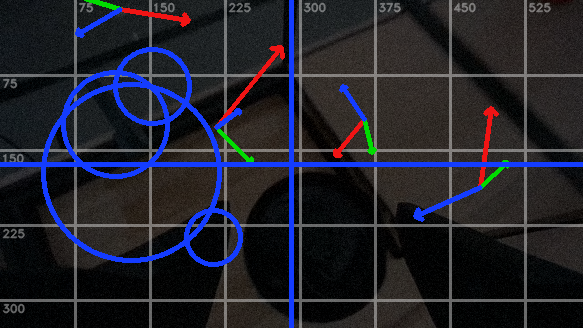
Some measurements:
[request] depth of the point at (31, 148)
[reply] 44.2 inches.
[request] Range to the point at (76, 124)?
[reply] 46.1 inches.
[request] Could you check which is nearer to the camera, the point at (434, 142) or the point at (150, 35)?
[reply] The point at (434, 142).
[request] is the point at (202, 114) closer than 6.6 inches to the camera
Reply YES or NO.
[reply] NO.
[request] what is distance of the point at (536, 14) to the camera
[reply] 12.9 inches.
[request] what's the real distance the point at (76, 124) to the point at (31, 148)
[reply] 7.0 inches.
